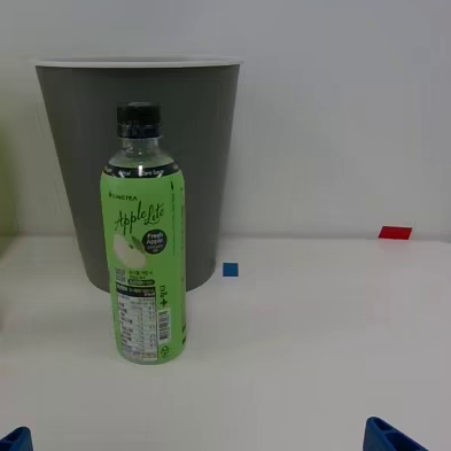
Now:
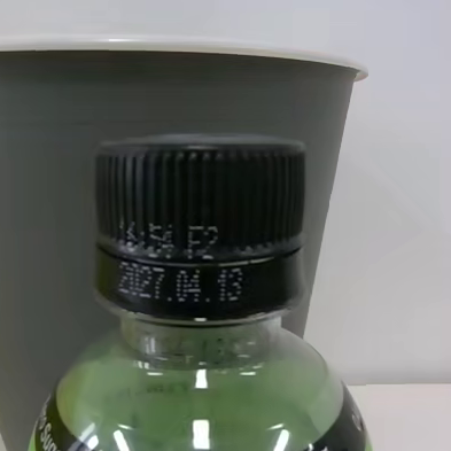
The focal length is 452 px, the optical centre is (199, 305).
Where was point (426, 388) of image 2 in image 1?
[317, 240]
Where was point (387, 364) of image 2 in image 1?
[295, 226]
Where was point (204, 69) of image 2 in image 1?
[164, 72]
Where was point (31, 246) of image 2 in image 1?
[103, 135]
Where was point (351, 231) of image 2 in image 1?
[268, 140]
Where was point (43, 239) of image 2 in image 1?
[107, 133]
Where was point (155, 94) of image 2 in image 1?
[147, 81]
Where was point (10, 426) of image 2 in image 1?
[86, 225]
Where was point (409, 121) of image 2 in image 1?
[298, 73]
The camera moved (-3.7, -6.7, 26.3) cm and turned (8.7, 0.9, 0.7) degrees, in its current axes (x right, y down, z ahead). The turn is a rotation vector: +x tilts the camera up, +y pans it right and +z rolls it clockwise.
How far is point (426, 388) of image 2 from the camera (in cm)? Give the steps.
In image 1: (317, 240)
Lens distortion: small
With the camera's turn undone = (317, 240) rotated by (-8.7, -0.9, -0.7) degrees = (308, 308)
Parallax in x = 308 - 426 = -118 px
Pixels from centre = 308 - 199 = 109 px
Depth = (focal length · move right - pixels from centre · move ahead) / parallax = (452 · (-3.7) - 109 · 26.3) / (-118) = (-1672.4 - 2866.7) / (-118) = -4539.1 / (-118) = 38.5 cm
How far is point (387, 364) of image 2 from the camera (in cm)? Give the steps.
In image 1: (295, 226)
Lens distortion: small
With the camera's turn undone = (295, 226) rotated by (-8.7, -0.9, -0.7) degrees = (286, 294)
Parallax in x = 286 - 387 = -101 px
Pixels from centre = 286 - 199 = 87 px
Depth = (focal length · move right - pixels from centre · move ahead) / parallax = (452 · (-3.7) - 87 · 26.3) / (-101) = (-1672.4 - 2288.1) / (-101) = -3960.5 / (-101) = 39.2 cm
